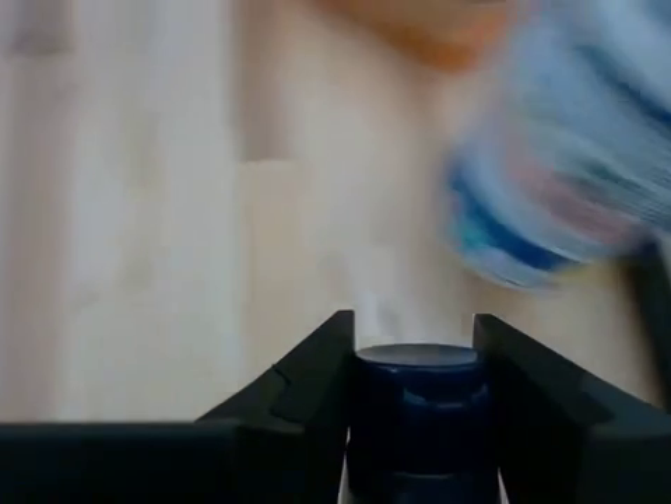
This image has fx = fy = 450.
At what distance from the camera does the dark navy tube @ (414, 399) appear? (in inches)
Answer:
3.1 in
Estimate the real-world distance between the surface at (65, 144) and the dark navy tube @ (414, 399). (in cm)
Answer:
27.8 cm
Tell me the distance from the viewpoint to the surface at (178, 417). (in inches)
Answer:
9.3 in
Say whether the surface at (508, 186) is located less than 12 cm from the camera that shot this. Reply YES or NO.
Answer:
NO
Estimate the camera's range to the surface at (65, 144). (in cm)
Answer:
27.9 cm
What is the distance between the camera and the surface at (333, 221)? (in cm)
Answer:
26.9 cm
